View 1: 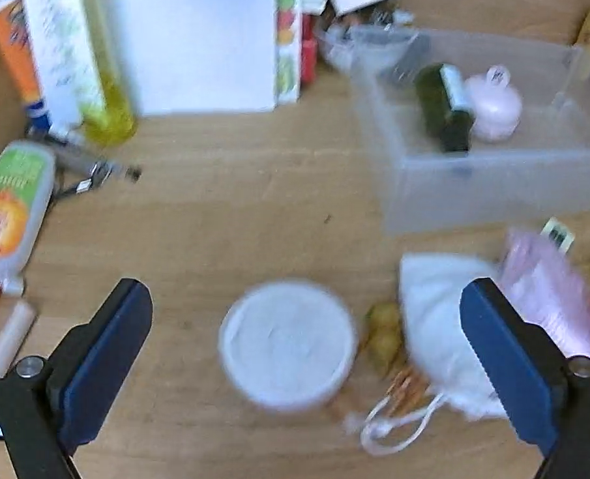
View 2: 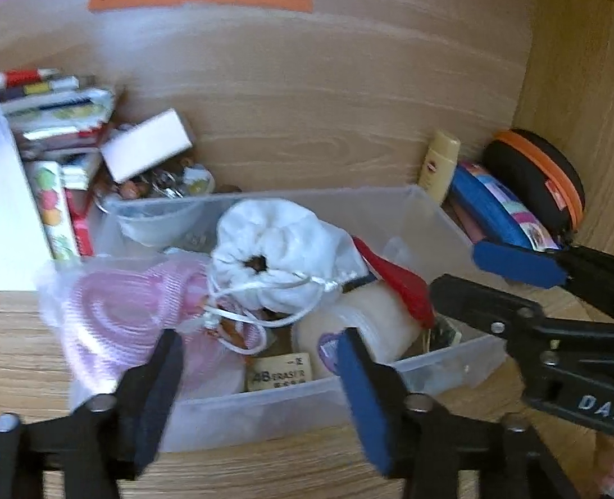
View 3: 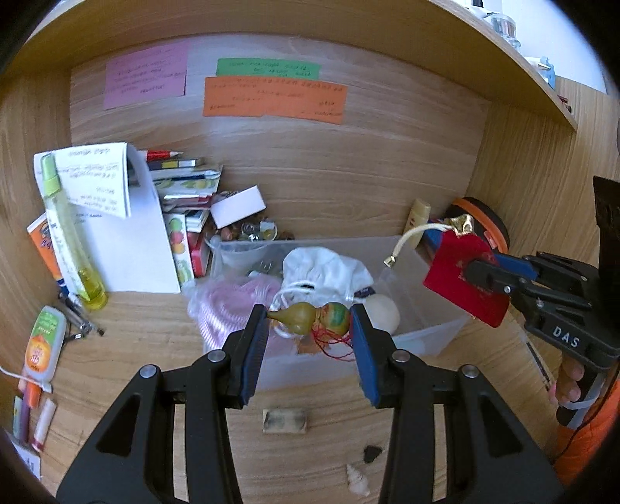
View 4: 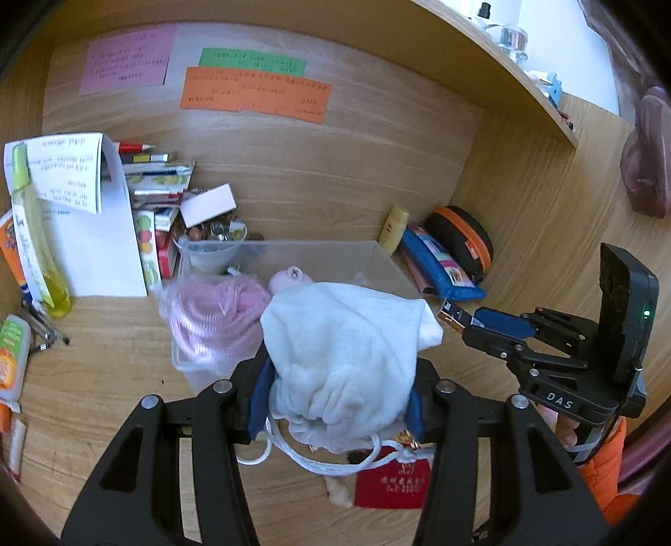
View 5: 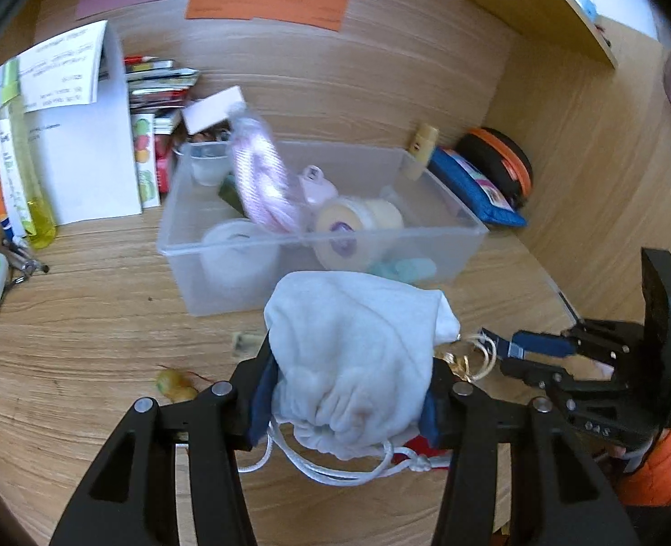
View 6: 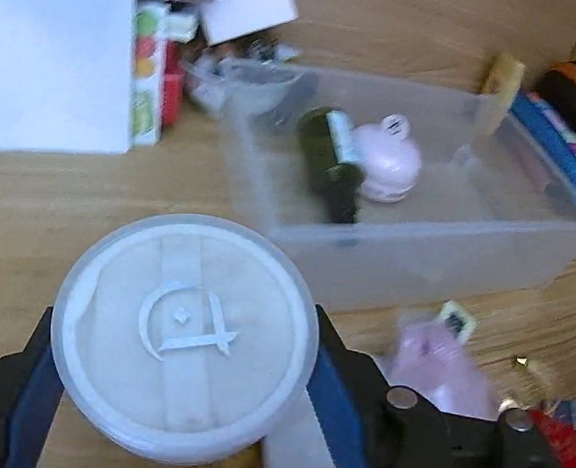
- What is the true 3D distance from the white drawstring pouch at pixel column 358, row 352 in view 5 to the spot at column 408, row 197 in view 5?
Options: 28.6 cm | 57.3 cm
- 28.6 cm
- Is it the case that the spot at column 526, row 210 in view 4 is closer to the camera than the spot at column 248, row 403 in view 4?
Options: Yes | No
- No
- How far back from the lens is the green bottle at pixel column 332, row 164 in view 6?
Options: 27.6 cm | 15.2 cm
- 27.6 cm
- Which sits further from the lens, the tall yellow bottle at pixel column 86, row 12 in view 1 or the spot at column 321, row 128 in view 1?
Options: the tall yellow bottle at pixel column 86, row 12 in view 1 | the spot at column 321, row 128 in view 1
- the spot at column 321, row 128 in view 1
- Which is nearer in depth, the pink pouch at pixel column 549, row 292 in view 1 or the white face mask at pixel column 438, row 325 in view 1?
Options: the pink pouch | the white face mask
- the pink pouch
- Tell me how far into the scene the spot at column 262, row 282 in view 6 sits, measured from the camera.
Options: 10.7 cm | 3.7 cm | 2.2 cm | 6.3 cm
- 10.7 cm
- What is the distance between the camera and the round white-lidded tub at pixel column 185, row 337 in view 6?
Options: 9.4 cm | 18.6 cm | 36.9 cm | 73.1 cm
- 9.4 cm
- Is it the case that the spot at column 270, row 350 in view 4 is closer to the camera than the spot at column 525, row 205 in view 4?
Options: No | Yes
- Yes
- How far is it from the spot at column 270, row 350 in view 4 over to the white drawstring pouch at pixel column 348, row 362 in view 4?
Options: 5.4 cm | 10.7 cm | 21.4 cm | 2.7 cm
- 2.7 cm
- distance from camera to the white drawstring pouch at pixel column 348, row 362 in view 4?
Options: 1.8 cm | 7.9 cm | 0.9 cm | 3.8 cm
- 7.9 cm
